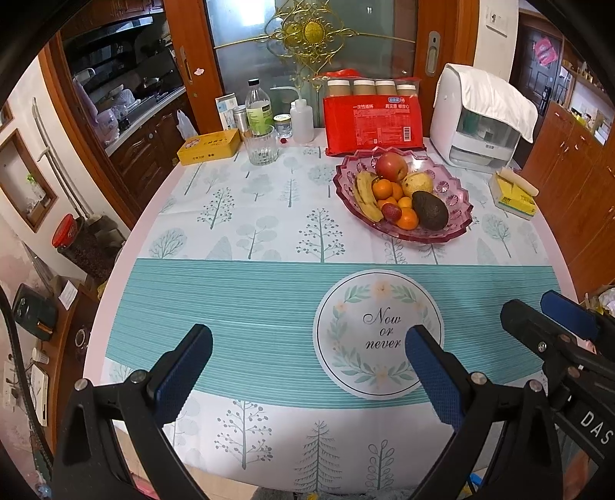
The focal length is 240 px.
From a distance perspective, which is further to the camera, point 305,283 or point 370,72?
point 370,72

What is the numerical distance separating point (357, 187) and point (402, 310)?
0.230 m

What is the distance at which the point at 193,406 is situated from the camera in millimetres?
273

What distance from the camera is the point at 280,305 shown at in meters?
0.360

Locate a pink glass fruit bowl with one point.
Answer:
(457, 194)

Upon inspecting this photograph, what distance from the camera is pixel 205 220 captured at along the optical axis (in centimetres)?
47.4

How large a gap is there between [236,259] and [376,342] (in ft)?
0.898

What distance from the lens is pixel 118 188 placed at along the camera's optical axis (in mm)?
961

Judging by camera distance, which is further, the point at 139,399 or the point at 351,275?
the point at 351,275

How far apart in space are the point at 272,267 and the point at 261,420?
246mm

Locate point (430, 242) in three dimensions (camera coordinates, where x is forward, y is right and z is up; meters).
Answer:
(0.325, 0.190, 0.028)

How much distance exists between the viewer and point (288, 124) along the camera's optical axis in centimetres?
61.0

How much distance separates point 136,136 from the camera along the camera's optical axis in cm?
107.2

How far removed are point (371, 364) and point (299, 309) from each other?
13.6cm

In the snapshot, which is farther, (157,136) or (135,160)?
(157,136)

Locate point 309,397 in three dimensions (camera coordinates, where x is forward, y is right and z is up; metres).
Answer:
(0.281, 0.004, -0.185)

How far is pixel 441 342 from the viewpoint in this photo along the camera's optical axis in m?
0.306

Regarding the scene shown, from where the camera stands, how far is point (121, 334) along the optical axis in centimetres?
33.5
